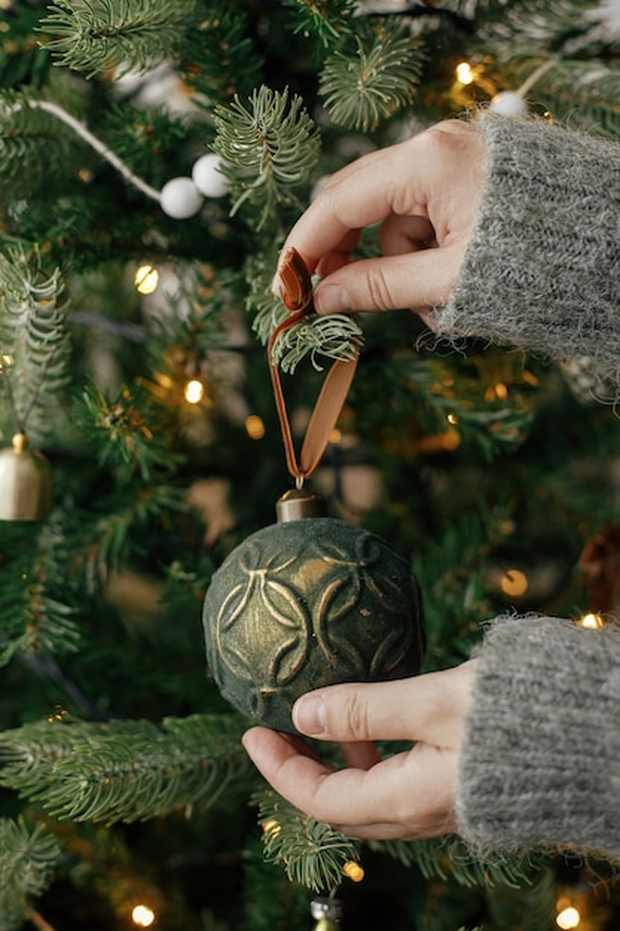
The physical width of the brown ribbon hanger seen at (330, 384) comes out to 31 mm.
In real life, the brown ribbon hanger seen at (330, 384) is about 85 mm long.
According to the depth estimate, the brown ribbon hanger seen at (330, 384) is 509 mm from the camera.
